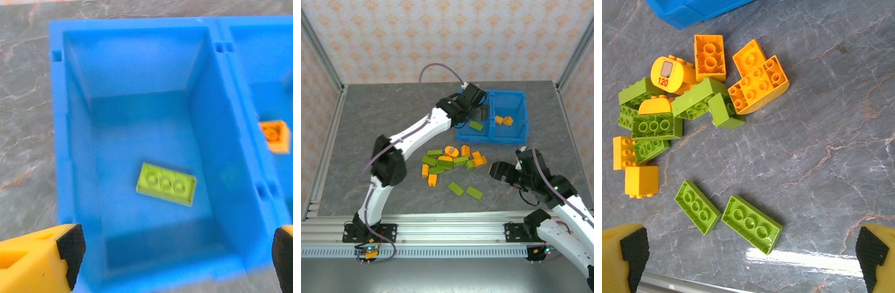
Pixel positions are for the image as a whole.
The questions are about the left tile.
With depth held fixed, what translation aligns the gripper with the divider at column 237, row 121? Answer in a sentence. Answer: The move is 5cm right and 0cm up.
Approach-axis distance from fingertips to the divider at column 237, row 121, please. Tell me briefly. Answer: Around 12cm to go.
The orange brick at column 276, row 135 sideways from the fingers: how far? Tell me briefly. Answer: About 12cm right, I think.
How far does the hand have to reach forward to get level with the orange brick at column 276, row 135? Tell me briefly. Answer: 21cm in the pointing direction.
